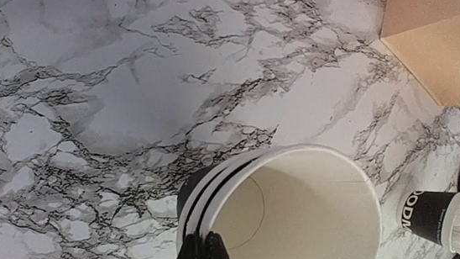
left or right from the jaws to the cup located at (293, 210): right
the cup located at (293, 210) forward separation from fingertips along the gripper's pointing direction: 4.5 cm
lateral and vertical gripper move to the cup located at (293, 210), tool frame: right 5.1 cm, down 3.2 cm
